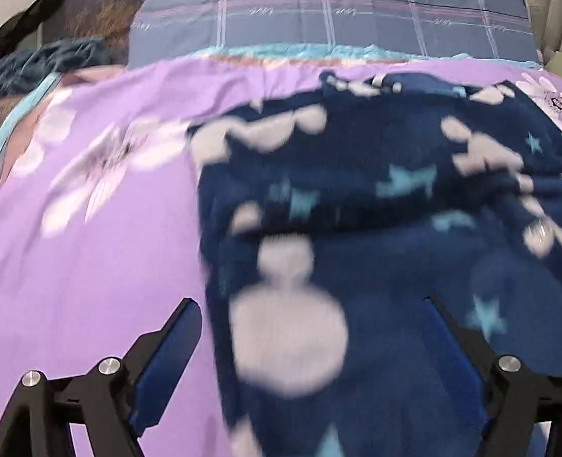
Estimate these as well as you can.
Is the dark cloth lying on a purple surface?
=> Yes, it is lying on a purple sheet.
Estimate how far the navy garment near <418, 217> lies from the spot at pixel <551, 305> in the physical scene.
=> 112 mm
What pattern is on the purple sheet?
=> Large white flowers
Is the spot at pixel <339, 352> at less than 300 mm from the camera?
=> yes
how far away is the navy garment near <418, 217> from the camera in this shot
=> 198 mm
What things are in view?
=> A folded navy patterned cloth, a purple floral sheet, a grey-blue fabric item at the back, and black gripper fingers.
